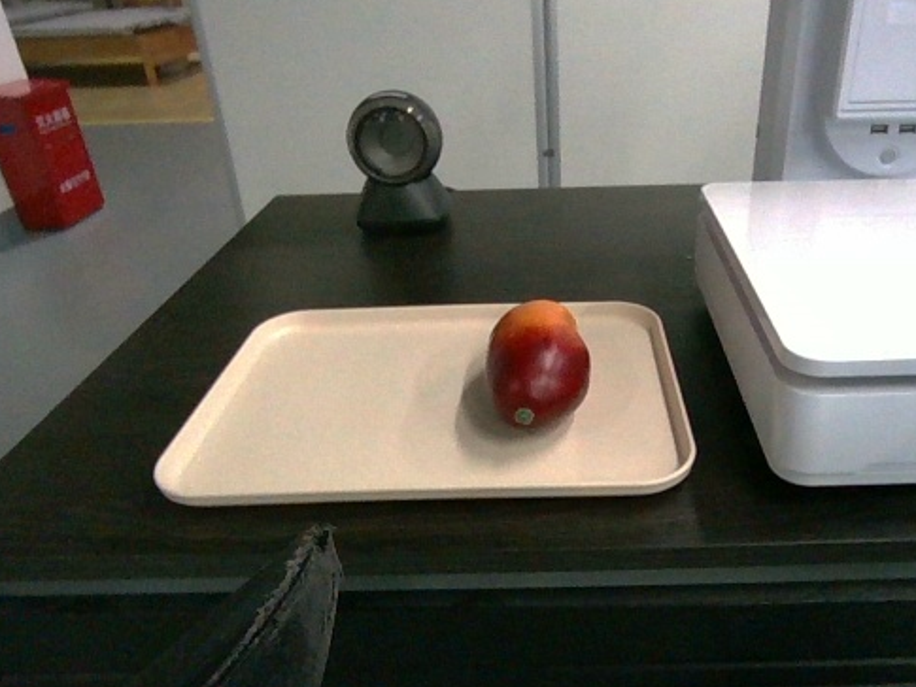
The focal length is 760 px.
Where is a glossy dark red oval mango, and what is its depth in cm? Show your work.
Location: (539, 363)
Opposite edges: (488, 380), (586, 347)
Apparent size = sqrt((586 - 488)^2 + (380 - 347)^2) = 103 px
Physical size ≈ 6.5 cm
Distance from the camera = focal length * physical size / apparent size = 760 * 6.5 / 103 = 48.0 cm
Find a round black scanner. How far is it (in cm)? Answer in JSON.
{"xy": [397, 161], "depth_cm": 74.8}
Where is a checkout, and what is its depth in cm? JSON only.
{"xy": [102, 480], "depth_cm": 43.6}
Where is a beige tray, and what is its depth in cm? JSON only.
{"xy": [329, 416], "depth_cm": 48.2}
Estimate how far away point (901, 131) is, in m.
0.64
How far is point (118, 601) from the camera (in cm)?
39.5
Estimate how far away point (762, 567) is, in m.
0.38
